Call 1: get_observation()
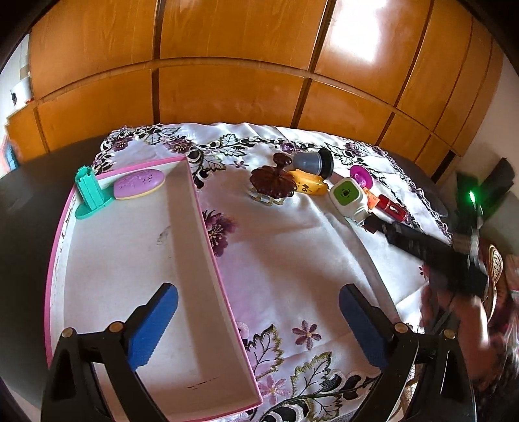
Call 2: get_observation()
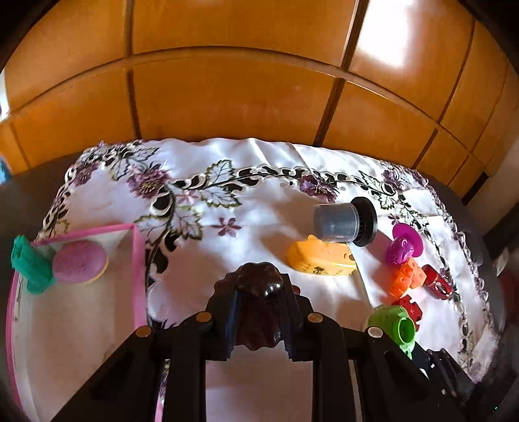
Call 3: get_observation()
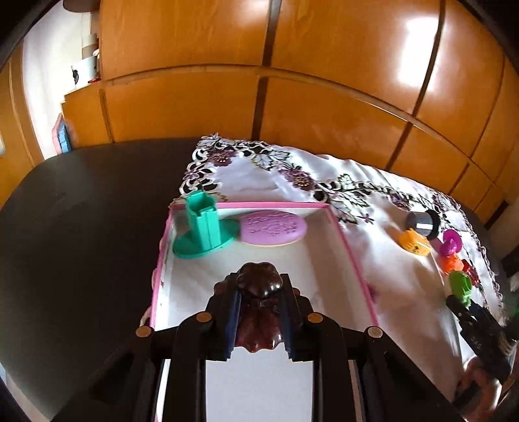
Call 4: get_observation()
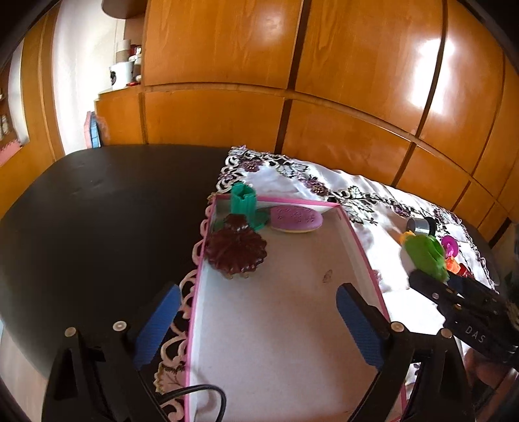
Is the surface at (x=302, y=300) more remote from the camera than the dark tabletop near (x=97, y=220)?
No
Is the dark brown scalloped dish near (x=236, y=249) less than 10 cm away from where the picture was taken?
No
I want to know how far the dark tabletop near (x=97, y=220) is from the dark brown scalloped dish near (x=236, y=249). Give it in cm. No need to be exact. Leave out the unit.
25
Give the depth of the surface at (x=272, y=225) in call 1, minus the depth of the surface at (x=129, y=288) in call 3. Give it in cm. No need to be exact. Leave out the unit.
8
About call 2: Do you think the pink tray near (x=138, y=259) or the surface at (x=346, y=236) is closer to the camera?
pink tray near (x=138, y=259)
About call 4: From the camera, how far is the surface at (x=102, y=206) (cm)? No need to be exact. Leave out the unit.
27
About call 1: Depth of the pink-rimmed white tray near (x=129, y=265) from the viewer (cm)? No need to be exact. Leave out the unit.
18
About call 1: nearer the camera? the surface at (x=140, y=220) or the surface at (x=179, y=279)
surface at (x=179, y=279)
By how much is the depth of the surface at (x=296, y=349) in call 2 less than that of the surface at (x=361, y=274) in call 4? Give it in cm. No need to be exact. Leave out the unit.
15
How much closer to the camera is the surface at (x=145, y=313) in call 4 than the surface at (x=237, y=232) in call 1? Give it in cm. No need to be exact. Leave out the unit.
16
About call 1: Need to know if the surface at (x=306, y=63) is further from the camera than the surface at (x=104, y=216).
Yes
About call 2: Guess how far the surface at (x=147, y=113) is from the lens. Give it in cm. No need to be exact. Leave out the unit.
28
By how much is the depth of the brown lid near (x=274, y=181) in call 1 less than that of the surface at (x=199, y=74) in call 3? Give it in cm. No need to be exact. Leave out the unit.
5
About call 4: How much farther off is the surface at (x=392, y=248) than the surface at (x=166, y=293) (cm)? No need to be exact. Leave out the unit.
19
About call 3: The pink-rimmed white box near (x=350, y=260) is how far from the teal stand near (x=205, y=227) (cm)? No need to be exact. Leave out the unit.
15
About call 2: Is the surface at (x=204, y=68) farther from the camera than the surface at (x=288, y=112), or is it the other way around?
surface at (x=288, y=112)
